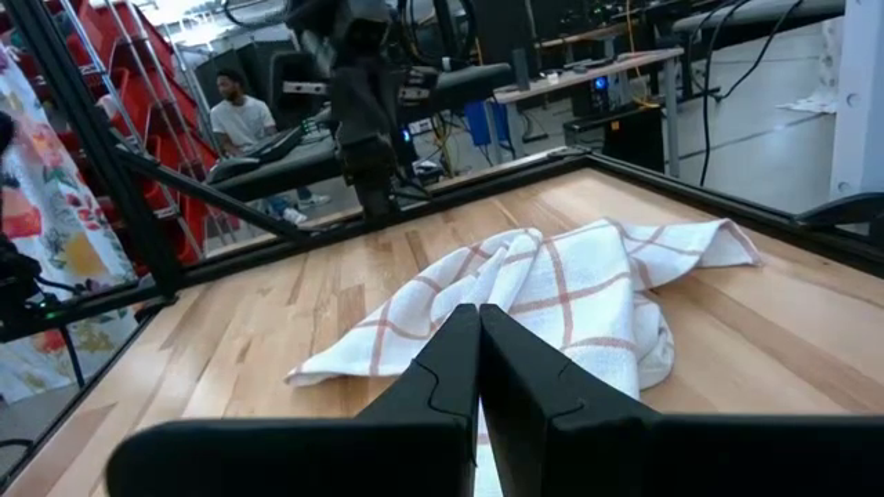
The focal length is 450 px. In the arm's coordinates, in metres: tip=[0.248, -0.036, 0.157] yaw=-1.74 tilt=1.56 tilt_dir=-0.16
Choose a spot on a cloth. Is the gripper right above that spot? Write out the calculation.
Cloth: pixel (569, 282)
Going straight down, the gripper lands: below the image
Offset right in the image ≈ 0.066 m
Offset up in the image ≈ 0.229 m
Image right, in the arm's axes = (cos(yaw), sin(yaw)) = (cos(-1.74), sin(-1.74)) = (-0.168, -0.986)
Image up, in the arm's axes = (-sin(yaw), cos(yaw)) = (0.986, -0.168)
Move = offset right · image right + offset up · image up = 0.066 · (-0.168, -0.986) + 0.229 · (0.986, -0.168) = (0.215, -0.104) m
Goal = tip + move = (0.248, -0.036) + (0.215, -0.104) = (0.463, -0.140) m
Distance to move = √(0.215² + (-0.104)²) = 0.239 m
Lined up (within 0.02 m)? 0.239 ≥ 0.02, so no
